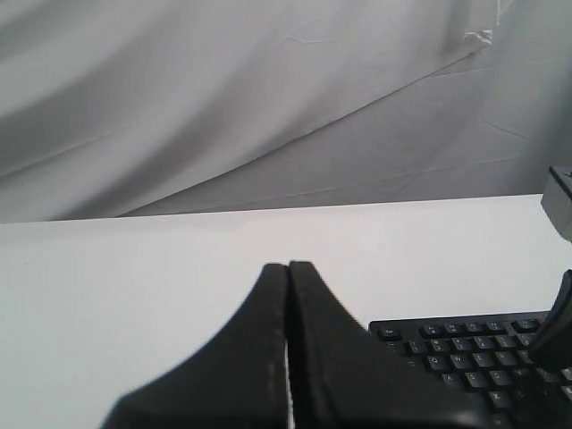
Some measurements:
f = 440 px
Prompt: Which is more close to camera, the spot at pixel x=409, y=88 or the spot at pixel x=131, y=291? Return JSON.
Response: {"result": "spot at pixel x=131, y=291"}

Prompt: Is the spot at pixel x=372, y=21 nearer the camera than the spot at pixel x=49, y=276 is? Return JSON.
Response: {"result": false}

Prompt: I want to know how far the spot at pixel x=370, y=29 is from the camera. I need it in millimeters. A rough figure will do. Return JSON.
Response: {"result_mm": 627}

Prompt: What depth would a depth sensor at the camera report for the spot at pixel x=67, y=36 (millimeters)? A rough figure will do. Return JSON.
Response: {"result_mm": 646}

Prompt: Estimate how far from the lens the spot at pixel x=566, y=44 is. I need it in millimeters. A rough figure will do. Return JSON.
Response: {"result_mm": 642}

